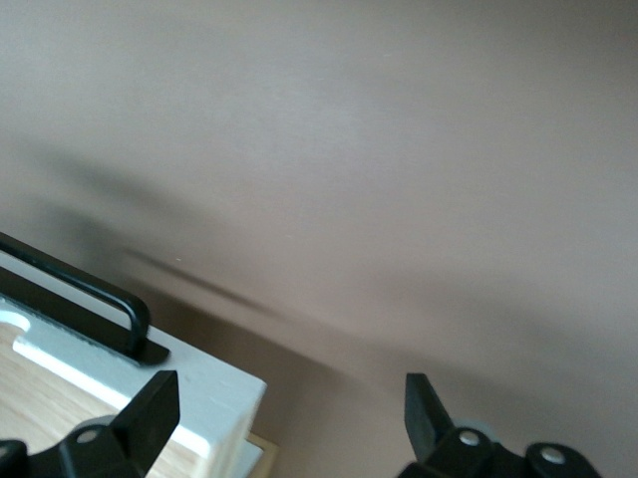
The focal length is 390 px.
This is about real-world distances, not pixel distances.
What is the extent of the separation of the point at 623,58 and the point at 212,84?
1.162 ft

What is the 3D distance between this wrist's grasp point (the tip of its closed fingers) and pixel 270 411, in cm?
27.0

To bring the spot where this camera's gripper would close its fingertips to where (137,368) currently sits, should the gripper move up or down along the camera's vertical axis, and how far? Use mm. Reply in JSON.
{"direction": "down", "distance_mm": 22}

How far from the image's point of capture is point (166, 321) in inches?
16.69

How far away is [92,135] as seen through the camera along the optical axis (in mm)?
426

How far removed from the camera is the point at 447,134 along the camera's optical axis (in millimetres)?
334

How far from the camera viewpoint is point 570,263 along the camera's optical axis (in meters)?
0.319

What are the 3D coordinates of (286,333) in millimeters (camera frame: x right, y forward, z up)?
(-35, 389, -94)

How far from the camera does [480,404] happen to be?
34.9cm

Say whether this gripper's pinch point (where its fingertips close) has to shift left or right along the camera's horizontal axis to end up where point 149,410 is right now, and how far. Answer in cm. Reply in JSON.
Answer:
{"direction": "left", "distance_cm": 4.5}

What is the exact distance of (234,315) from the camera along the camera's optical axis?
0.402 m

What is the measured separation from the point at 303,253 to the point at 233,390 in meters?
0.158

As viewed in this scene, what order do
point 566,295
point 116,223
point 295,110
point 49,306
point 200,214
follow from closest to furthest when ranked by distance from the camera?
point 49,306 → point 566,295 → point 295,110 → point 200,214 → point 116,223

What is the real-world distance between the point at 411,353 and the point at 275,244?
0.166 meters

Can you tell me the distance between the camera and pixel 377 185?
1.159 feet

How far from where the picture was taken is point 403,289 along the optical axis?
0.356 metres

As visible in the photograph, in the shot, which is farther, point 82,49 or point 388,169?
point 82,49

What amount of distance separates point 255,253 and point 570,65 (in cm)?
31.8

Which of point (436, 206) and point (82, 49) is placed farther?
point (82, 49)

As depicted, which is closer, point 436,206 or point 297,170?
point 436,206

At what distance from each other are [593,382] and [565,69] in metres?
0.262

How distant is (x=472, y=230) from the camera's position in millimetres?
336

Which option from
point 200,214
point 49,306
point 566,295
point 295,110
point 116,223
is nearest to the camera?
point 49,306

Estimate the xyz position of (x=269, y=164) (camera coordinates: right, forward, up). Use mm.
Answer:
(-51, 377, 74)

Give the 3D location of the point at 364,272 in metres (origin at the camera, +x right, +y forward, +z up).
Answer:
(0.040, 0.364, -0.030)

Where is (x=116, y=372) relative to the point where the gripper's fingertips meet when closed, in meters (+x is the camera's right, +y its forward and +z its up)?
(-0.117, 0.074, -0.023)
